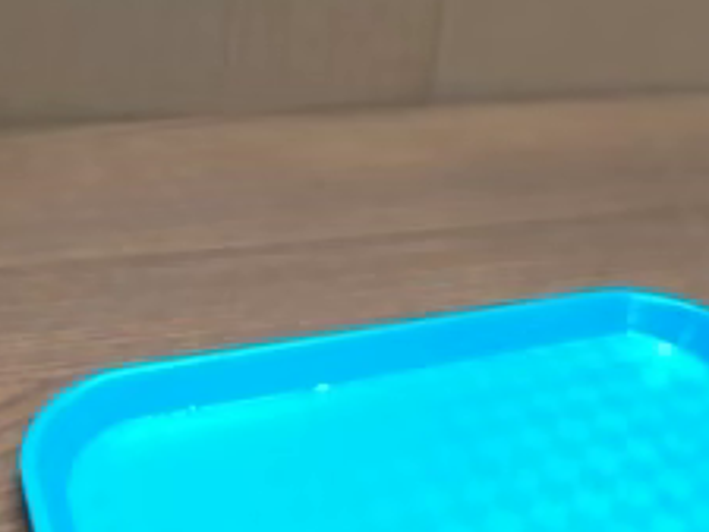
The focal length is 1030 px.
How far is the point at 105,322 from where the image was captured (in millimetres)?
430

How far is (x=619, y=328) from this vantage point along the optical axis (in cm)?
46.2

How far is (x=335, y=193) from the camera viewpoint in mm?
560

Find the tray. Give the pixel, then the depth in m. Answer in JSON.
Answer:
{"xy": [480, 486], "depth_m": 0.368}

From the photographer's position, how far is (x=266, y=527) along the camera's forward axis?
0.337 m

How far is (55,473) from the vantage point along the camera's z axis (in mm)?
336

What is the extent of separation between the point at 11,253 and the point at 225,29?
0.215 meters

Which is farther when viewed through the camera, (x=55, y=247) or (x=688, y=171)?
(x=688, y=171)

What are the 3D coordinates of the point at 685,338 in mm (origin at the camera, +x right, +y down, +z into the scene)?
(139, 30, 457)

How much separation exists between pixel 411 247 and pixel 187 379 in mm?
172

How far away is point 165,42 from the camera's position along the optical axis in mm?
602

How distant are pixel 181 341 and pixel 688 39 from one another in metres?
0.479

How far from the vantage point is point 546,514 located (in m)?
0.360

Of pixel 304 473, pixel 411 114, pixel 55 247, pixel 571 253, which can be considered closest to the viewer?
pixel 304 473

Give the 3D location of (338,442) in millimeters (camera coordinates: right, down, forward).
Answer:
(-7, 64, 378)

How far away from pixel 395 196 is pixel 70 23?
21.3cm

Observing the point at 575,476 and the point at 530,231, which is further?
the point at 530,231

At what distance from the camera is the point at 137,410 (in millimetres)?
373
